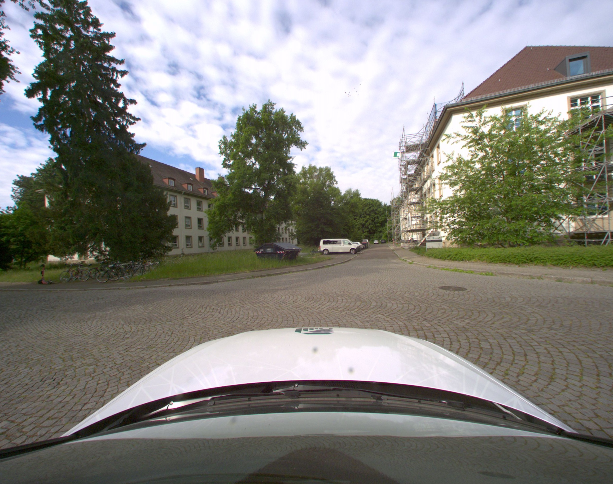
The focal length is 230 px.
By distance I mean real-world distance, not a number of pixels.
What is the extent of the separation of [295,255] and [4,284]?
20210 millimetres

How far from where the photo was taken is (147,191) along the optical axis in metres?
25.1

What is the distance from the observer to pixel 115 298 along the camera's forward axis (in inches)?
305

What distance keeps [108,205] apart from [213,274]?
612 inches

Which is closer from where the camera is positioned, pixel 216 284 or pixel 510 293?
pixel 510 293

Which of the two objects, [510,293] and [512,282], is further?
[512,282]

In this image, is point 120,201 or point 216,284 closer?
point 216,284

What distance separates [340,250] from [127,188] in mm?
22531

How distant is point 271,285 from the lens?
8.76 meters

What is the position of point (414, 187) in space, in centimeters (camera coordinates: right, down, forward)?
(1480, -745, 3262)

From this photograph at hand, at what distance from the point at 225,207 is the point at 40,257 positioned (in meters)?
20.1

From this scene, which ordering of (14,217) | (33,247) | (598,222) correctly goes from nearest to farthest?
1. (598,222)
2. (14,217)
3. (33,247)

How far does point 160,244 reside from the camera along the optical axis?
26768 mm

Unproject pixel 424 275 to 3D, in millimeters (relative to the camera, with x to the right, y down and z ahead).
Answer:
(4638, 1406, 9343)

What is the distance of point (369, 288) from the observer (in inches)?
275

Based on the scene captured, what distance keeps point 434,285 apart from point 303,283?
4.42 meters

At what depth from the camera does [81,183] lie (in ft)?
60.4

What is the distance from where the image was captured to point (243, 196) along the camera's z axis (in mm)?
31223

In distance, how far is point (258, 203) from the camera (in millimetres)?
32831

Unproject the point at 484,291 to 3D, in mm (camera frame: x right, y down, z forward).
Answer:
(4661, 1345, 6144)

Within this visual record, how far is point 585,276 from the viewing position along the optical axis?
7491 millimetres

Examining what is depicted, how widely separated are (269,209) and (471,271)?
2633cm

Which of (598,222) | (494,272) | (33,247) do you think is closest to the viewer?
(494,272)
